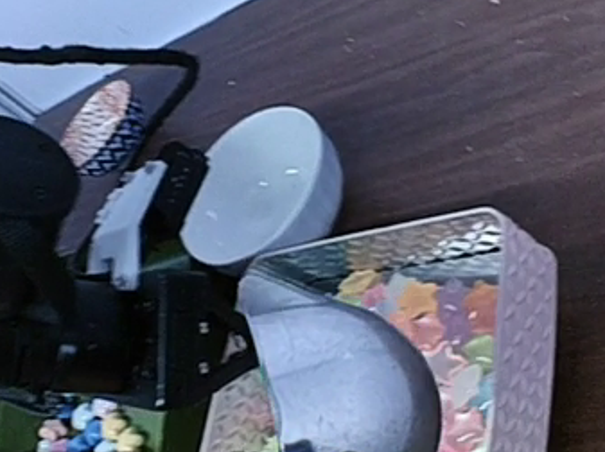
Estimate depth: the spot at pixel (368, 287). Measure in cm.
33.4
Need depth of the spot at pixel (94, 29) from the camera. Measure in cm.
78.6
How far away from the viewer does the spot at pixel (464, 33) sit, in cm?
43.3
